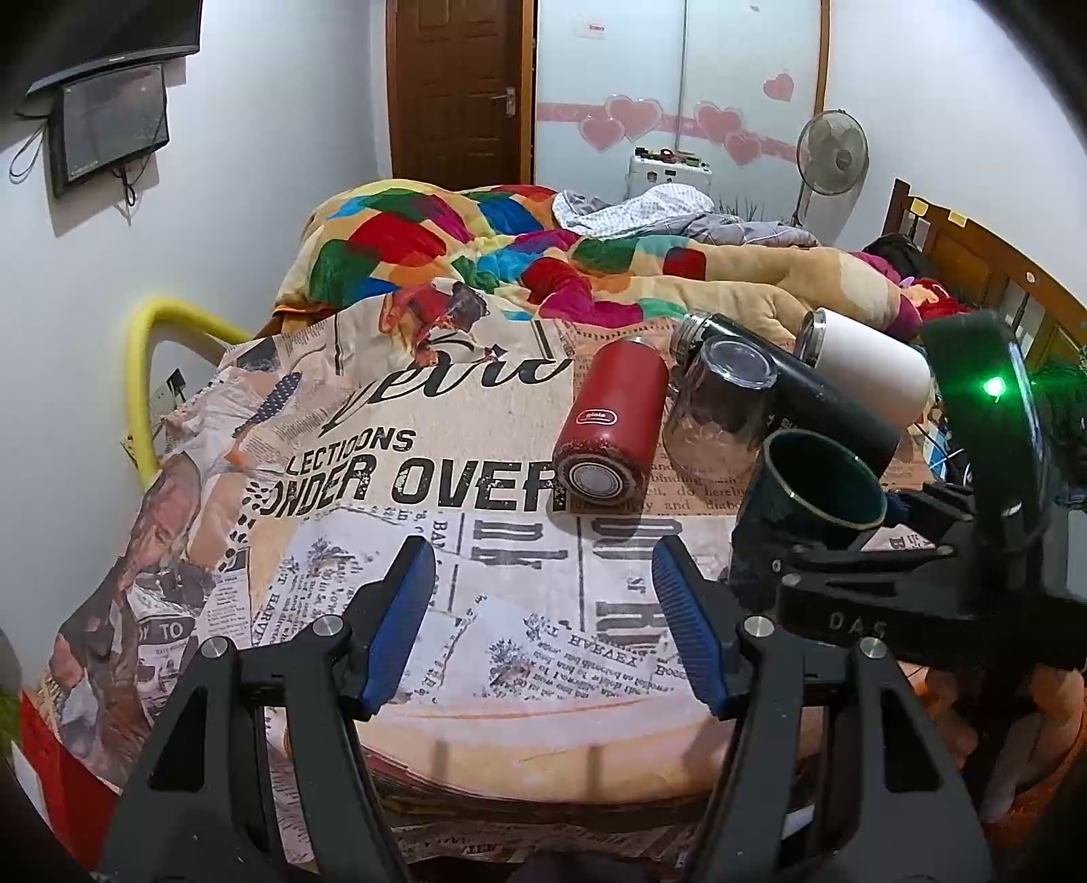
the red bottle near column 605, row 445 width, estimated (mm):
56
